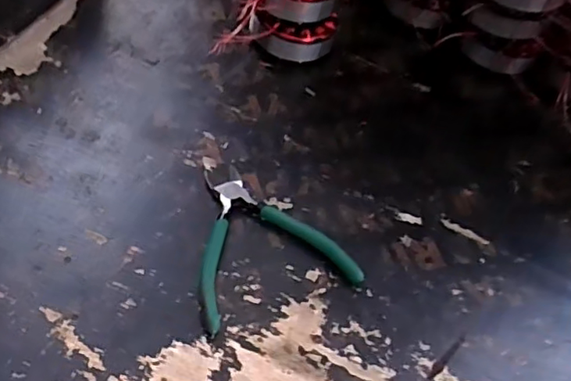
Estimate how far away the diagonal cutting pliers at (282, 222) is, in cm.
47.4
